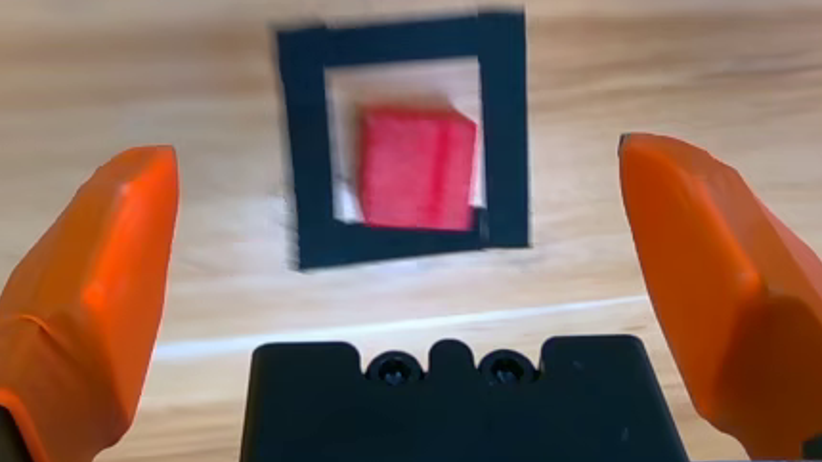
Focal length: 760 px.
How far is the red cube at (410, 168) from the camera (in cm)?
29.0
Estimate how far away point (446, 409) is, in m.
0.074
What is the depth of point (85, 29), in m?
0.293
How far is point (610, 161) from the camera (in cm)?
31.9
